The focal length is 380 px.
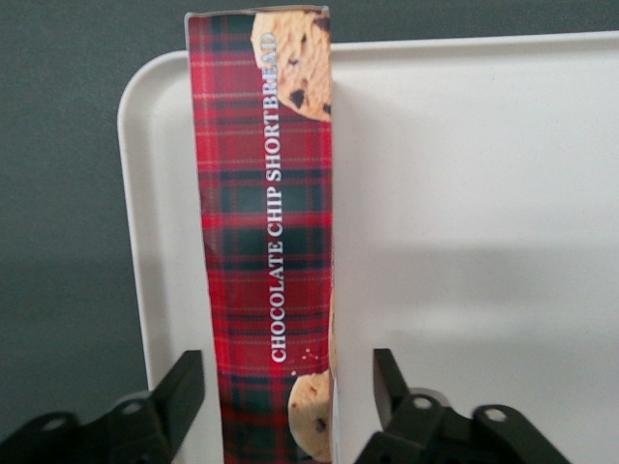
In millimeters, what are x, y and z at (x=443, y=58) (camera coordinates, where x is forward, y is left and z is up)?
(178, -63, 86)

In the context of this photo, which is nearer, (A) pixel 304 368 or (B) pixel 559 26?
(A) pixel 304 368

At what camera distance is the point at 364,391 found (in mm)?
204

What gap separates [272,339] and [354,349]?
0.327 ft

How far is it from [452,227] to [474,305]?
4.4 centimetres

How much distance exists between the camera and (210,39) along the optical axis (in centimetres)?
10.0

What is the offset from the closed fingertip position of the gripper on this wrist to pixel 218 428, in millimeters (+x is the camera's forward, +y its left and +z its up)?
(45, 41, -55)

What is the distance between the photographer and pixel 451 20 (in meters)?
0.177

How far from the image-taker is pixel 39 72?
0.601ft

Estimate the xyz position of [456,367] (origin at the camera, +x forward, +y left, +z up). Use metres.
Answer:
(0.201, -0.078, -0.070)

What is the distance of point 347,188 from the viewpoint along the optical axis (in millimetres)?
188

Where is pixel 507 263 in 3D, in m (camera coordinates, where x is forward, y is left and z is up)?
(0.192, -0.100, -0.014)

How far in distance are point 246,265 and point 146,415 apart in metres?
0.051

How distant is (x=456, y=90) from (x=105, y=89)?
0.171 m

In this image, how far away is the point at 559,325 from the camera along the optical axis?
19.7cm

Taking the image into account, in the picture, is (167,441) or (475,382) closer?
(167,441)

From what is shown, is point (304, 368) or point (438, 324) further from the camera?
point (438, 324)

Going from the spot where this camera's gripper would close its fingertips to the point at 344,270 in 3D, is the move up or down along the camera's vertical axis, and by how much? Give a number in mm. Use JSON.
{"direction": "up", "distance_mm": 35}

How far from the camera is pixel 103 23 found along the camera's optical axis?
7.06 inches

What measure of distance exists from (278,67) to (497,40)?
5.06 inches

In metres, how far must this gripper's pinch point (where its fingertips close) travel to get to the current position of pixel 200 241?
0.074

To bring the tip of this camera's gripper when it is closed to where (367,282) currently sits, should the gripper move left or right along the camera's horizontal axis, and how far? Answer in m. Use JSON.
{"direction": "right", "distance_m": 0.040}

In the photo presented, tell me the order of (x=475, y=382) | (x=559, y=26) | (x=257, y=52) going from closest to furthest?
(x=257, y=52) < (x=559, y=26) < (x=475, y=382)

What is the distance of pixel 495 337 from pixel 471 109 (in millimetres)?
118

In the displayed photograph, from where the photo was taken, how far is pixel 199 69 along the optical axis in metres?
0.101

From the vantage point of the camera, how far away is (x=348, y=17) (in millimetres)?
177

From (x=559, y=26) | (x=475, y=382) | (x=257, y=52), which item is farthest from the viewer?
(x=475, y=382)
